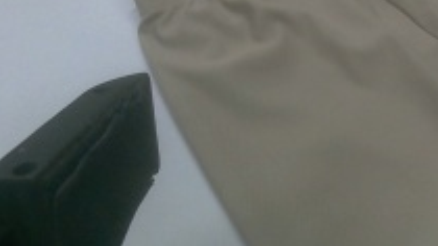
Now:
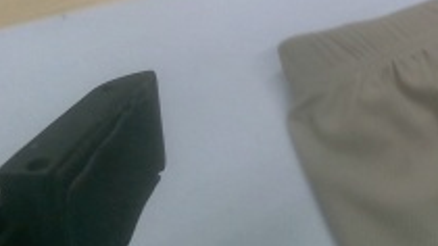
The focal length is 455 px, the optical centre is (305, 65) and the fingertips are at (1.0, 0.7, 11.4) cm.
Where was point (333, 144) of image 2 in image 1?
[170, 44]
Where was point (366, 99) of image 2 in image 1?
[193, 11]
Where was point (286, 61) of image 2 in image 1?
out of view
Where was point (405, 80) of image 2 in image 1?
out of view
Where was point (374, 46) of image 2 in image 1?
out of view
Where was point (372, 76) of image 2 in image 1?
out of view
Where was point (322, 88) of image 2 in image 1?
[161, 8]
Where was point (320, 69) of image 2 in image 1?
out of view
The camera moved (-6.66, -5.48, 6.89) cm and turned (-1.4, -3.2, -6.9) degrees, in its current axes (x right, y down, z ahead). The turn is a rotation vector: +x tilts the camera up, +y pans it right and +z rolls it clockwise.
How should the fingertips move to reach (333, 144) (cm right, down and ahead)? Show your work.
Same point in image 1: (170, 44)
Lens distortion: small
Without the rotation = (170, 44) rotated by (1.4, 3.2, 6.9) degrees = (201, 19)
Parallax in x = 201 − 333 = -132 px
Pixels from centre = 201 − 305 = -104 px
Depth = (focal length × move right − pixels from centre × move ahead) / parallax = (455 × (-6.66) − (-104) × 6.89) / (-132) = (-3030.3 − (-716.56)) / (-132) = -2313.74 / (-132) = 17.5 cm
Right of the camera = (x − centre x) × depth / focal length = (333 − 305) × 17.5 / 455 = 1.1 cm
Down from the camera = (y − centre y) × depth / focal length = (144 − 65) × 17.5 / 455 = 3.0 cm
Offset = (right, down, depth) − fingertips = (1.1, 3.0, 17.5) − (1.0, 0.7, 11.4) = (0.1, 2.3, 6.1) cm
Is that point where the fingertips would close? no
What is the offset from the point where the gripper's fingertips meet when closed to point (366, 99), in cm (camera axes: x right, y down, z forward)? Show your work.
Same point in image 1: (193, 11)
Lens distortion: small
Without the rotation = (193, 11) rotated by (1.4, 3.2, 6.9) degrees = (227, -11)
Parallax in x = 227 − 366 = -139 px
Pixels from centre = 227 − 305 = -78 px
Depth = (focal length × move right − pixels from centre × move ahead) / parallax = (455 × (-6.66) − (-78) × 6.89) / (-139) = (-3030.3 − (-537.42)) / (-139) = -2492.88 / (-139) = 17.9 cm
Right of the camera = (x − centre x) × depth / focal length = (366 − 305) × 17.9 / 455 = 2.4 cm
Down from the camera = (y − centre y) × depth / focal length = (99 − 65) × 17.9 / 455 = 1.3 cm
Offset = (right, down, depth) − fingertips = (2.4, 1.3, 17.9) − (1.0, 0.7, 11.4) = (1.4, 0.6, 6.5) cm
Is that point where the fingertips would close? no
